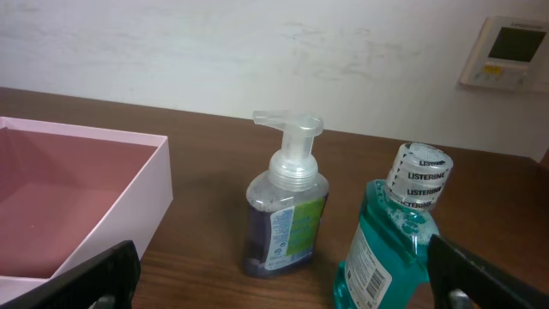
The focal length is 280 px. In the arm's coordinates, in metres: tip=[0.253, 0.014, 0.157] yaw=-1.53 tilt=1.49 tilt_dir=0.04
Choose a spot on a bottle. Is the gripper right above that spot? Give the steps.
Bottle: pixel (286, 192)
Spot straight below the gripper: below the picture
Offset right in the picture ≈ 0.019 m
Offset up in the picture ≈ 0.121 m
Picture right, in the arm's axes = (cos(yaw), sin(yaw)) = (cos(-1.53), sin(-1.53)) = (0.041, -0.999)
Picture up, in the arm's axes = (-sin(yaw), cos(yaw)) = (0.999, 0.041)
Move = offset right × picture right + offset up × picture up = 0.019 × (0.041, -0.999) + 0.121 × (0.999, 0.041) = (0.122, -0.014) m
Target = tip + move = (0.253, 0.014) + (0.122, -0.014) = (0.375, 0.000) m
Distance to move = √(0.122² + (-0.014)²) = 0.123 m
Lined up (within 0.02 m)? 0.123 ≥ 0.02, so no
